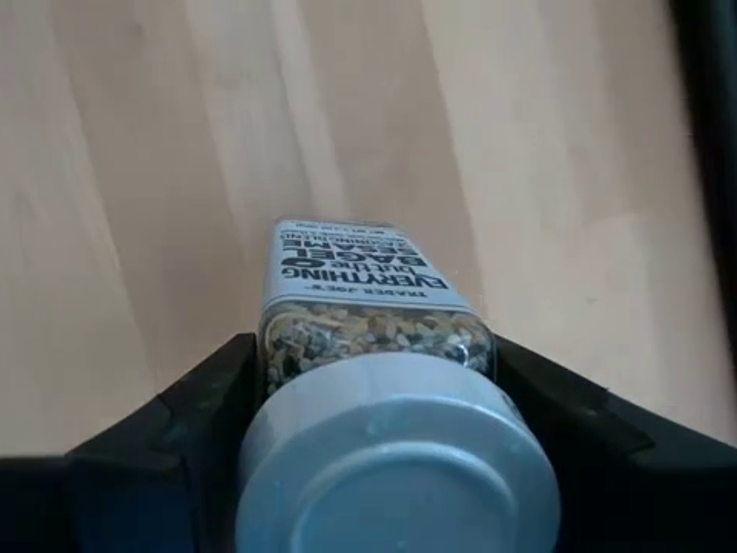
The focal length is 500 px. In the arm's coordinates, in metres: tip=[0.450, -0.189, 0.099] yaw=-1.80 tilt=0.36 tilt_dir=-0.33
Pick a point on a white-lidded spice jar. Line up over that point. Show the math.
White-lidded spice jar: at (396, 463)
Spot straight below the gripper: (358, 364)
Error right in the image ≈ -0.001 m
Error up in the image ≈ -0.005 m
Image right, in the arm's axes = (cos(yaw), sin(yaw)) = (cos(-1.80), sin(-1.80)) = (-0.227, -0.974)
Image up, in the arm's axes = (-sin(yaw), cos(yaw)) = (0.974, -0.227)
Move = error right × image right + error up × image up = -0.001 × (-0.227, -0.974) + (-0.005) × (0.974, -0.227) = (-0.005, 0.002) m
New position = tip + move = (0.450, -0.189) + (-0.005, 0.002) = (0.445, -0.187) m
Distance to move = √((-0.005)² + 0.002²) = 0.005 m
Lined up already (within 0.02 m)? 0.005 < 0.02, so yes
